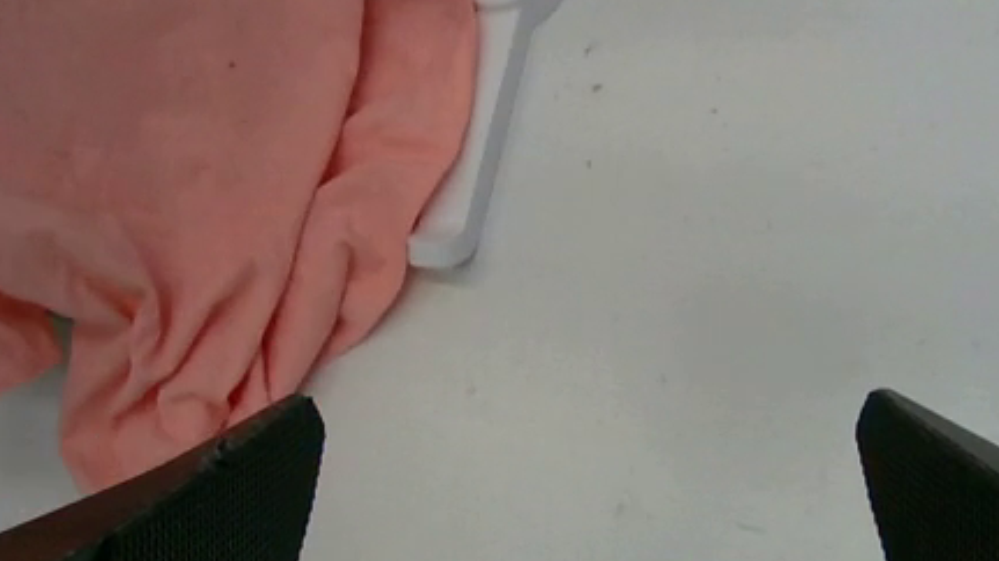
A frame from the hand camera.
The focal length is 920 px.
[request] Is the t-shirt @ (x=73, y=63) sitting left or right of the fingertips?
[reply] left
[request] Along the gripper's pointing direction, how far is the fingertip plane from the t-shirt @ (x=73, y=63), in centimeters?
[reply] 30
